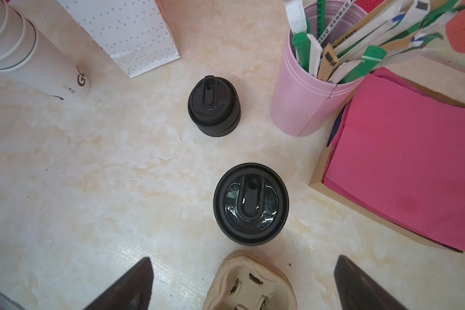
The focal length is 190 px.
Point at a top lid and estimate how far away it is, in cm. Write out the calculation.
Position in the image: (211, 100)
Opposite edges: (205, 125), (218, 77)
Span in pixels = sqrt((218 - 205)**2 + (125 - 77)**2) = 50 px
True span ~ 7.8 cm
Distance from the camera = focal length * true span / span in pixels = 190 * 7.8 / 50 = 29.6 cm
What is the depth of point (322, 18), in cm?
22.6
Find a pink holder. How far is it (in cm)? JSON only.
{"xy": [306, 98], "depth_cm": 24.0}
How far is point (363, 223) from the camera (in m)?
0.322
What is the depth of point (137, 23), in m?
0.284
